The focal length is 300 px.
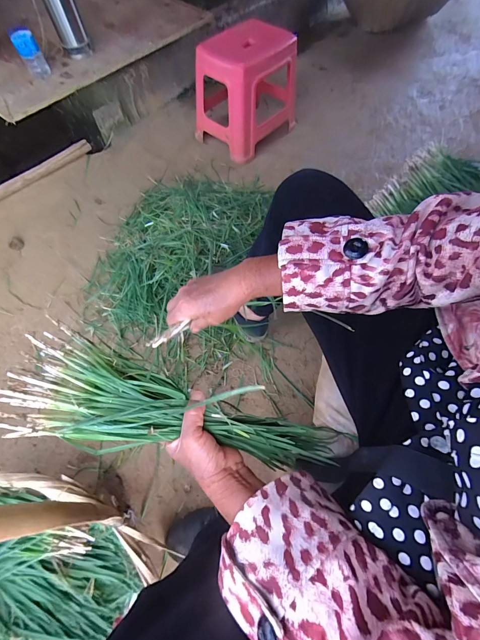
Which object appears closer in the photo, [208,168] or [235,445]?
[235,445]

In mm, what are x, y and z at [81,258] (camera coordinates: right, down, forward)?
(-500, -197, 949)

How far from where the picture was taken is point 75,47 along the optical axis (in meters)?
1.020

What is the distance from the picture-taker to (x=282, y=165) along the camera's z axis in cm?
122.8

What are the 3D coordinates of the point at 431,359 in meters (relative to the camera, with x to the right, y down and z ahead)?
(0.229, 0.046, 0.367)

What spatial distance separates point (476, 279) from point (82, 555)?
731mm

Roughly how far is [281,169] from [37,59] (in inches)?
35.92

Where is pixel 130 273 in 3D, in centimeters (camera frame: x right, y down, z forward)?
(-30.5, -13.2, 84.2)

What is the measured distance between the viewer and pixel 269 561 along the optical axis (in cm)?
28.4

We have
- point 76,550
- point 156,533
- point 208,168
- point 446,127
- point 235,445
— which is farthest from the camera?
point 446,127

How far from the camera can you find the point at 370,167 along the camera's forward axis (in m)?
1.192

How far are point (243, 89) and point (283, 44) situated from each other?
202 mm

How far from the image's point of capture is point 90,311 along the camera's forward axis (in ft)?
2.850

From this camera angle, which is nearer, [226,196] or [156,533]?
[156,533]

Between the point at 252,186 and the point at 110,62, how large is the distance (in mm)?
652

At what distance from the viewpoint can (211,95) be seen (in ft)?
4.053

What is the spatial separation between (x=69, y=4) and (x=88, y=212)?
25.79 inches

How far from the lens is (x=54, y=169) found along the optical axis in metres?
1.102

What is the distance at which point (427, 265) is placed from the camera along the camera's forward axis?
12.72 inches

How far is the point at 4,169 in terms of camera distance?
163.1 cm

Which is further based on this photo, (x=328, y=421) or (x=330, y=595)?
(x=328, y=421)

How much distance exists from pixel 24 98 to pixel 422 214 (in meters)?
1.223

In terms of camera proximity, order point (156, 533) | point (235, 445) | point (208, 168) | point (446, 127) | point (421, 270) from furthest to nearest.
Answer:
point (446, 127), point (208, 168), point (156, 533), point (235, 445), point (421, 270)
